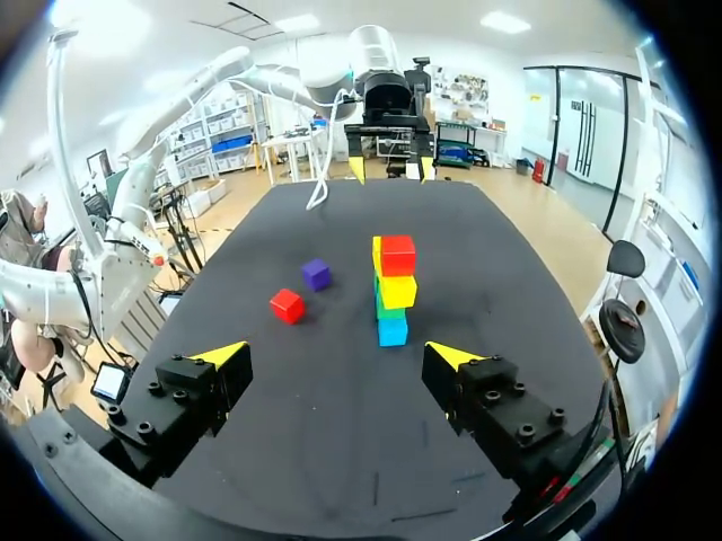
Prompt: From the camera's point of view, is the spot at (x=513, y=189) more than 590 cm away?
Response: no

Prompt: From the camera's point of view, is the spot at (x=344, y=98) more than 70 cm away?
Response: no

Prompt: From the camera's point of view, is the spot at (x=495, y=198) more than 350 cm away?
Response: no

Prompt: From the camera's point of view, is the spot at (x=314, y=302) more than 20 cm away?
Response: yes

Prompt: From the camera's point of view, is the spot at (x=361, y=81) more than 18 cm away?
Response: yes

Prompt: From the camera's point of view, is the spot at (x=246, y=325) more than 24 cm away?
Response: yes

